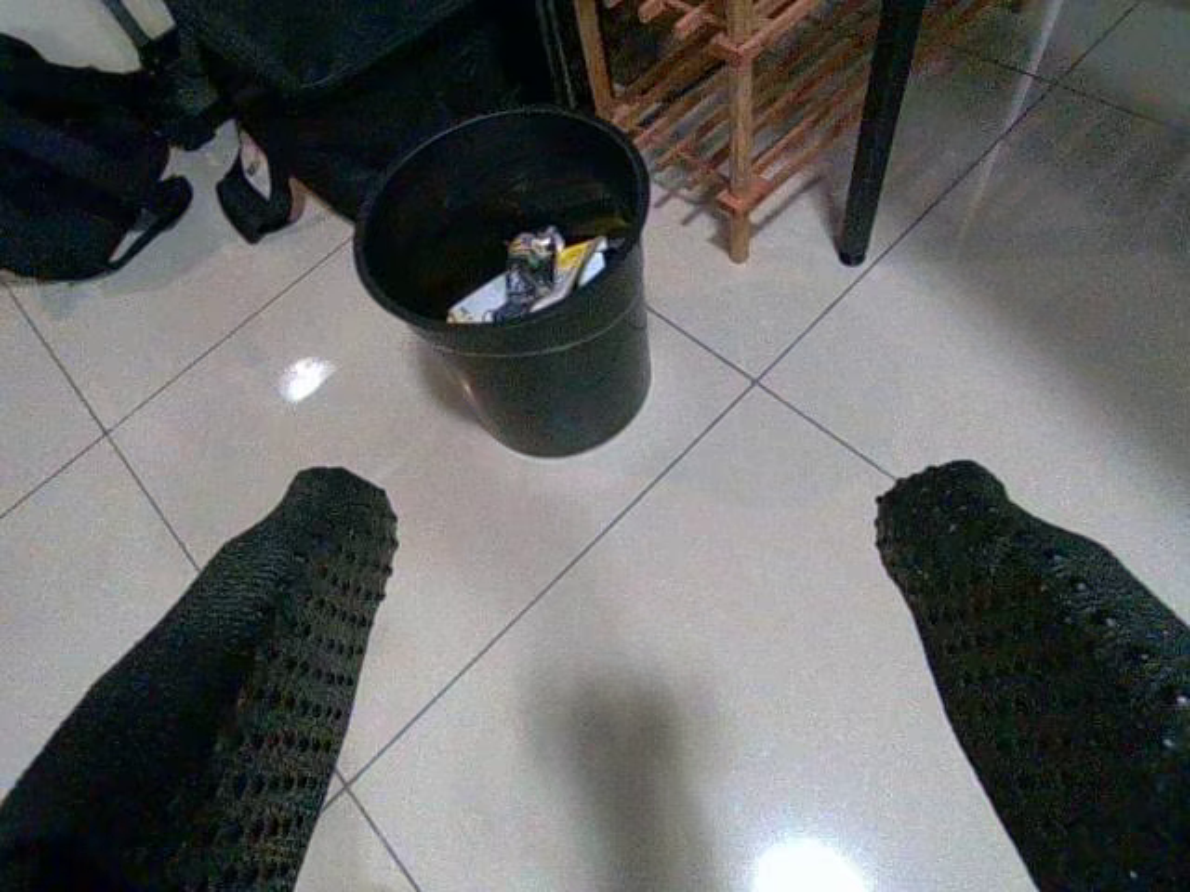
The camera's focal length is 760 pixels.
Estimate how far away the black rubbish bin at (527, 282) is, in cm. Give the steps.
True span ≈ 22.8 cm
Opposite edges: (365, 284), (642, 281)
Span in pixels = sqrt((642 - 365)^2 + (284 - 281)^2) = 277 px
Distance = focal length * true span / span in pixels = 760 * 22.8 / 277 = 62.6 cm
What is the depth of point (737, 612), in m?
0.698
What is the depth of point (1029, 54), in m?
0.939
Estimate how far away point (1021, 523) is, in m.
0.078
